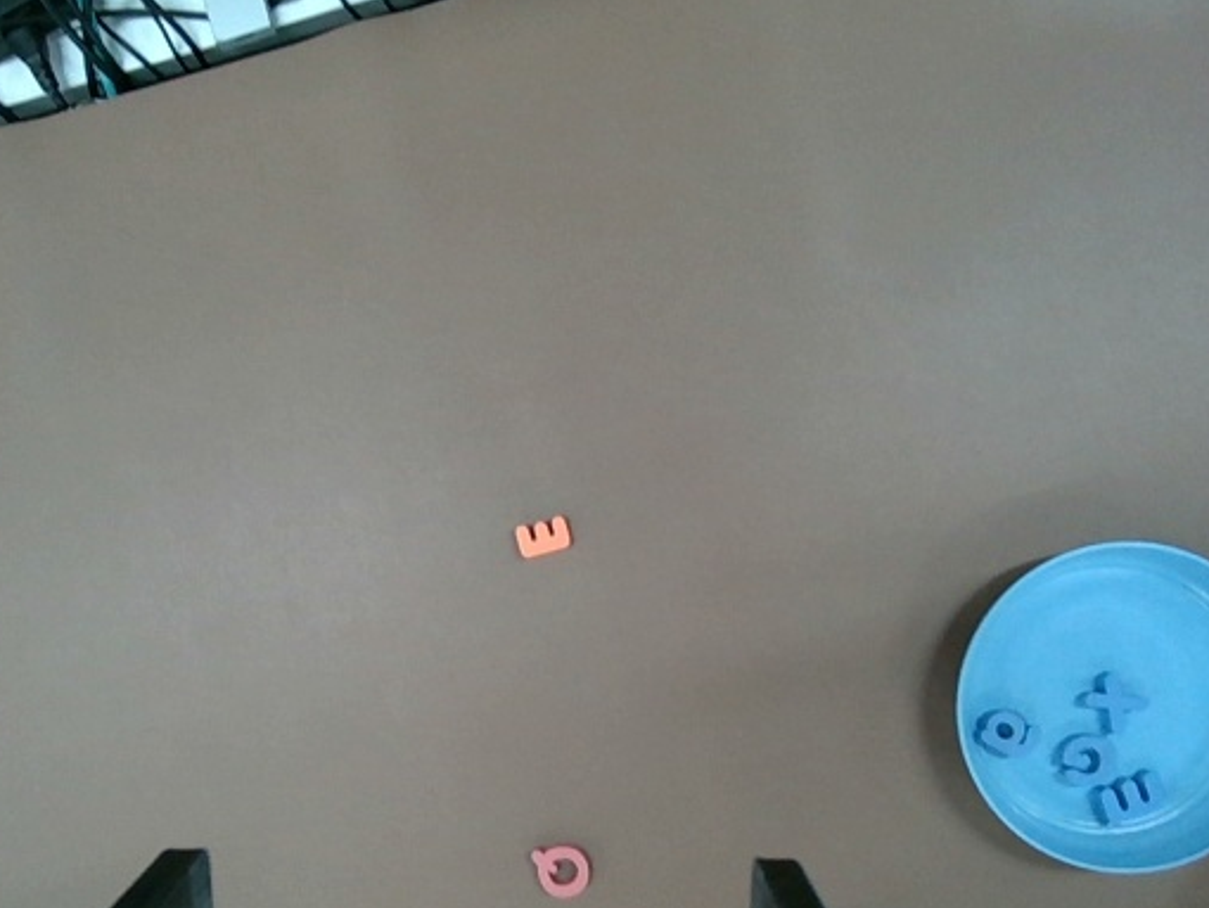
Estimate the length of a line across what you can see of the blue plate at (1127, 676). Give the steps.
Physical size ~ 19.6 cm
Opposite edges: (1124, 544), (1124, 871)
Apparent size = 871 - 544 = 327 px
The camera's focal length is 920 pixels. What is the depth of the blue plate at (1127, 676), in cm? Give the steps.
Depth = focal length * physical size / apparent size = 920 * 19.6 / 327 = 55.1 cm
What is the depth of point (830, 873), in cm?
57.8
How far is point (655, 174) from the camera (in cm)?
57.8
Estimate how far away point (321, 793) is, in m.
0.595
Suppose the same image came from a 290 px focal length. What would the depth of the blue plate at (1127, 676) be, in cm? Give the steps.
Depth = focal length * physical size / apparent size = 290 * 19.6 / 327 = 17.4 cm
